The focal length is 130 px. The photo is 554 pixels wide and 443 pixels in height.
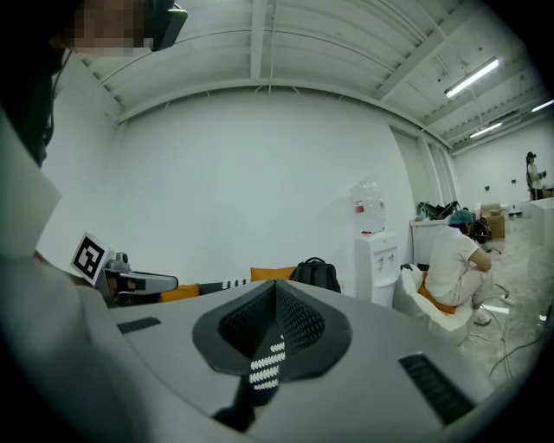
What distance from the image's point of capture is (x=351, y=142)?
4.528ft

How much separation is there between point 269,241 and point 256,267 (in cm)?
25.1

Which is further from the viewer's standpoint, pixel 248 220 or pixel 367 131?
pixel 367 131

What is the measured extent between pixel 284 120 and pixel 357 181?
3.510 feet

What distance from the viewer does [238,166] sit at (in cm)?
114.8

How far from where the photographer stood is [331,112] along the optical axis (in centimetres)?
140.2

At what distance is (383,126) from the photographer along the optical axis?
155.6cm

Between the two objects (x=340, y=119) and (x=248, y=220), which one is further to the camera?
(x=340, y=119)

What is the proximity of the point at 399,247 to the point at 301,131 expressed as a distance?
159.7cm

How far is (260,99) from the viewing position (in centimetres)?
127.6

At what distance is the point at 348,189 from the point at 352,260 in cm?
74.8

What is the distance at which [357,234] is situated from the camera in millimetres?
1254

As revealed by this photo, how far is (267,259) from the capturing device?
1.10m

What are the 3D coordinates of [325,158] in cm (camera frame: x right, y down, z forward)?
(50.4, -66.2, 128.9)

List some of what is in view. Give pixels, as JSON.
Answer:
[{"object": "person", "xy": [454, 259]}, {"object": "water dispenser", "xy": [374, 259]}]

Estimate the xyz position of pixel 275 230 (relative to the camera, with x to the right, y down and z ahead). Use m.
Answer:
(-0.028, 0.089, 1.138)

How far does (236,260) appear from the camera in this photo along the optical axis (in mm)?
1064
